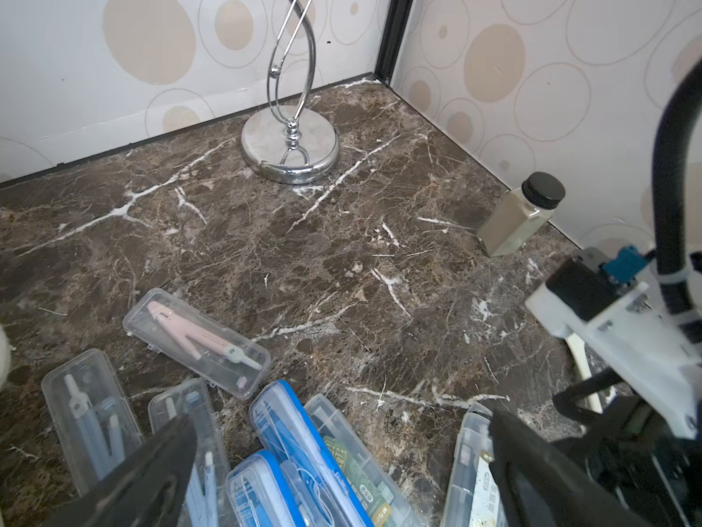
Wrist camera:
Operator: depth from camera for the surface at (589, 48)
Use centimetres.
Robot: 40.0
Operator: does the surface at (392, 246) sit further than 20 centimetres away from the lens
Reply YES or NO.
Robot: YES
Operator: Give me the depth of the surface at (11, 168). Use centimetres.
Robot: 35.3
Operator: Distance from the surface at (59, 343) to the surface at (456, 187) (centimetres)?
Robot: 51.4
